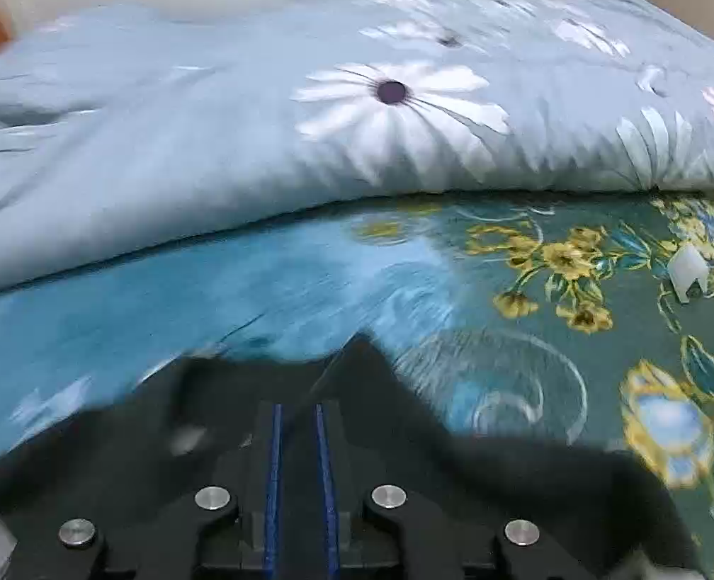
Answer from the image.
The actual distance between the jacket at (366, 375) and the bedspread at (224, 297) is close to 161 millimeters.
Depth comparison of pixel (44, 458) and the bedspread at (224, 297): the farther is the bedspread at (224, 297).
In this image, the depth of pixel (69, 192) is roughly 407 millimeters.
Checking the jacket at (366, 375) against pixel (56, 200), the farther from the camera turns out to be pixel (56, 200).
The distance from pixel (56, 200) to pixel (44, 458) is 315 millimeters.
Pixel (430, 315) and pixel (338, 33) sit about 543 millimeters from each other.
